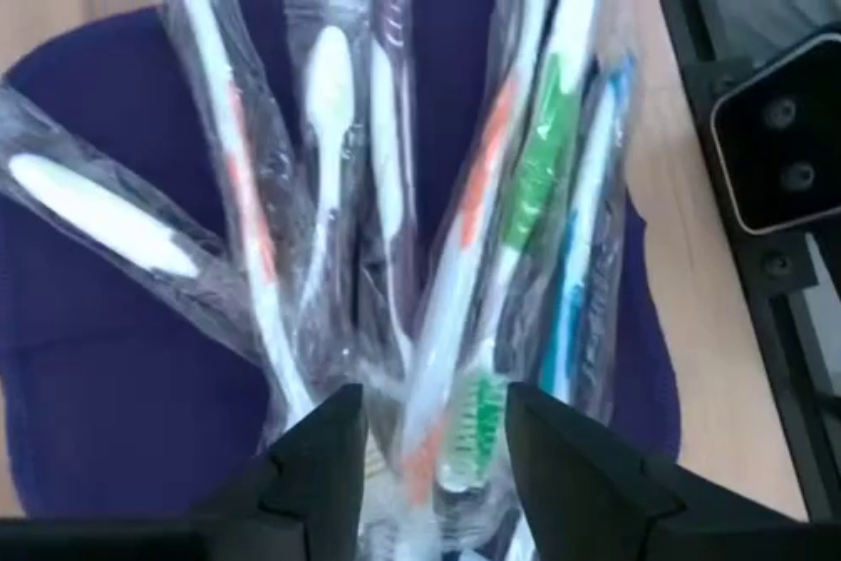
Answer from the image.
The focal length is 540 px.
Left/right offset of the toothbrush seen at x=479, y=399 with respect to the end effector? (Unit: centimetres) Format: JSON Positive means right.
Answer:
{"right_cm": 1.3}
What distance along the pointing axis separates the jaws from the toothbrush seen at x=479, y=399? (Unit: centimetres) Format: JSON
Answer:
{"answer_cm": 1.8}
